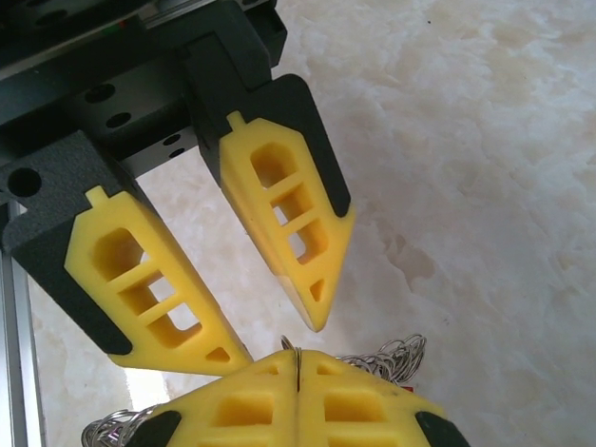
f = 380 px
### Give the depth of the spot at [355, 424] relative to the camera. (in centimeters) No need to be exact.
Roughly 6 cm.

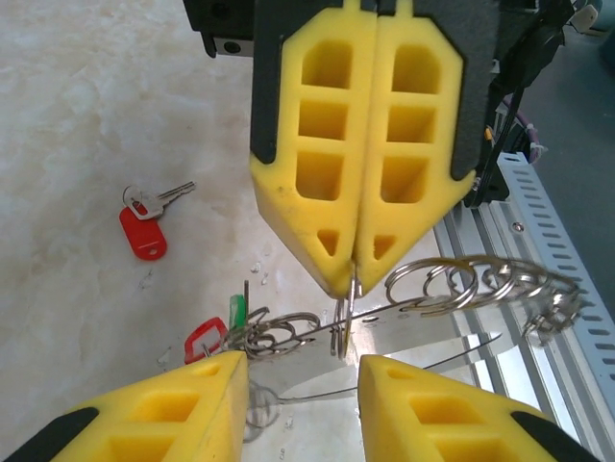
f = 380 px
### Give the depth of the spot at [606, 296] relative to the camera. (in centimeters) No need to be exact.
Roughly 30 cm.

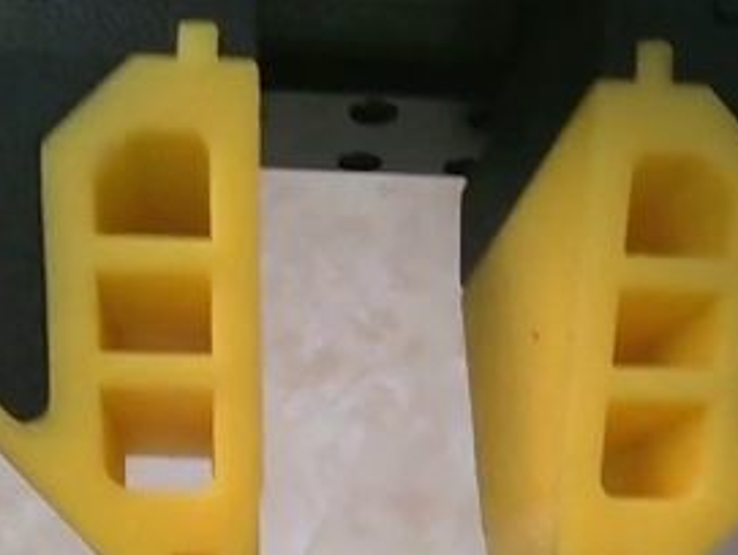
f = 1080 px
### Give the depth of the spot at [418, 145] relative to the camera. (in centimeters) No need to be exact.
Roughly 15 cm.

